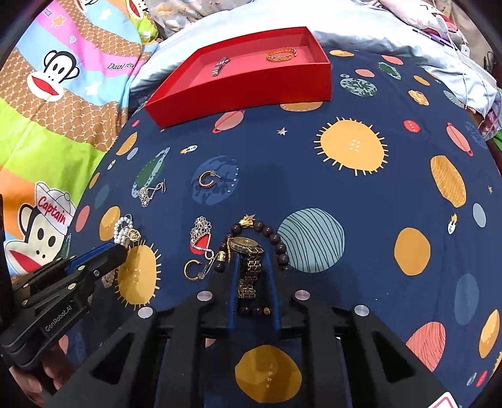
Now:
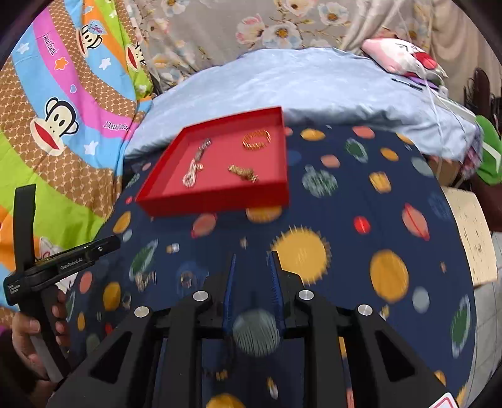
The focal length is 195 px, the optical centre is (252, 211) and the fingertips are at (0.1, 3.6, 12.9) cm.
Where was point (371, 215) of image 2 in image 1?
[418, 121]
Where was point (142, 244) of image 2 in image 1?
[150, 158]
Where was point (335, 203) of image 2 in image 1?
[380, 105]
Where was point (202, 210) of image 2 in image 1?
[226, 107]
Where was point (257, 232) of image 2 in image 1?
[297, 121]
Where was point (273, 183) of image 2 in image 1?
[313, 65]
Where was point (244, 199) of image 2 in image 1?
[278, 88]
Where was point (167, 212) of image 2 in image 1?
[182, 117]
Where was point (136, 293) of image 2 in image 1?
[139, 209]
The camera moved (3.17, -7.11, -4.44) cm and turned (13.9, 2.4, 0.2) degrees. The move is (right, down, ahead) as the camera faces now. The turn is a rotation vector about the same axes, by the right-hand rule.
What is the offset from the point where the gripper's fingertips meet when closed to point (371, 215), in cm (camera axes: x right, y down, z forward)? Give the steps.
In image 1: (418, 121)
Lens distortion: too large to triangulate
Depth by eye ≈ 21.5 cm
Right of the camera ≈ 15.1 cm
Down from the camera ≈ 0.6 cm
From the fingertips = (right, down, depth) - fingertips = (15.1, 0.6, 21.5) - (0.1, 3.6, 12.9) = (15.0, -3.0, 8.6) cm
Between the fingers? no
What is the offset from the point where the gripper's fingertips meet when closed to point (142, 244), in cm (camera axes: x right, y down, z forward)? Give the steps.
In image 1: (150, 158)
Lens distortion: too large to triangulate
Depth by eye ≈ 27.9 cm
Right of the camera ≈ -17.9 cm
Down from the camera ≈ 5.4 cm
From the fingertips = (right, down, depth) - fingertips = (-17.9, 5.4, 27.9) - (0.1, 3.6, 12.9) = (-18.0, 1.8, 15.0) cm
Between the fingers? no
